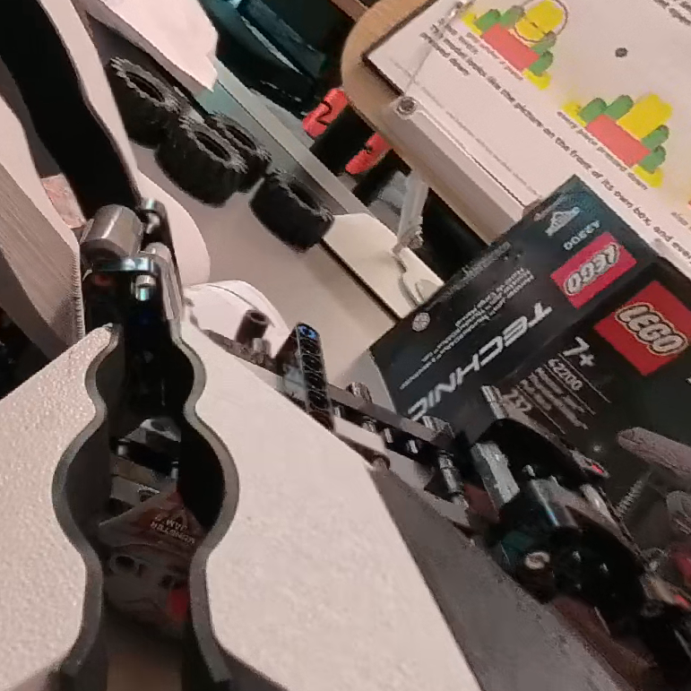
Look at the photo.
what's the real distance the point at (196, 612) to the point at (600, 600) 131 mm.
In this image, is the point at (342, 684) over 28 mm away from the camera? (Y/N) Y.
What's the length of the vector from the point at (217, 103) to the point at (653, 638)? 552 mm.
